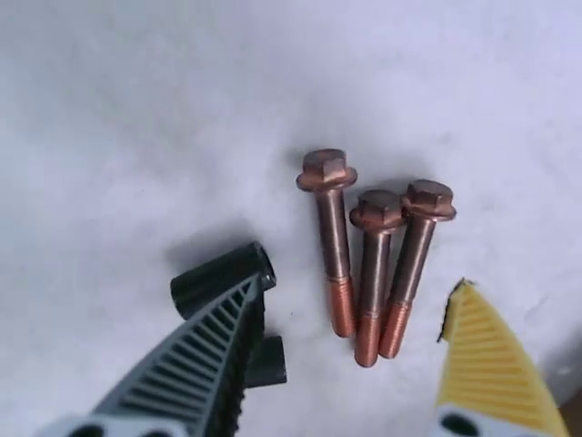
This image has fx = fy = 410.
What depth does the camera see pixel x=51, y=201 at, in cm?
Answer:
Roughly 14.6 cm.
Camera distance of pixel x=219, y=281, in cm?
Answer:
Roughly 14.4 cm.
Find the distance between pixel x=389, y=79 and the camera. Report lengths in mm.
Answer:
Roughly 146 mm.
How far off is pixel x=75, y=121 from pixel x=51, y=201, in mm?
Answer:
Roughly 30 mm.
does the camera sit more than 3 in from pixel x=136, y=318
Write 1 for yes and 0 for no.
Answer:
1
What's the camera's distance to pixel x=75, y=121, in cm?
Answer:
Roughly 13.9 cm.
